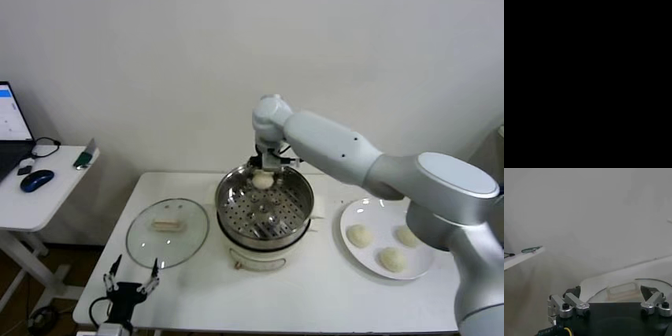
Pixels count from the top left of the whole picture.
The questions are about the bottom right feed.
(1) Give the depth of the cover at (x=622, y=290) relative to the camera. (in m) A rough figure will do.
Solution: 0.40m
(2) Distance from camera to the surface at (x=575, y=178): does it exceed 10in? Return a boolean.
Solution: true
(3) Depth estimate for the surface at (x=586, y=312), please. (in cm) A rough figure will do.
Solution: 16cm
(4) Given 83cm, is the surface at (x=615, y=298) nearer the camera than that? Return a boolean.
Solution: true
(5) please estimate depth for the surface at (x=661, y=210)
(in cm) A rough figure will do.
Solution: 61cm
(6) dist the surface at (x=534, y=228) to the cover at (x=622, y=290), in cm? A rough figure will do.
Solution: 54cm
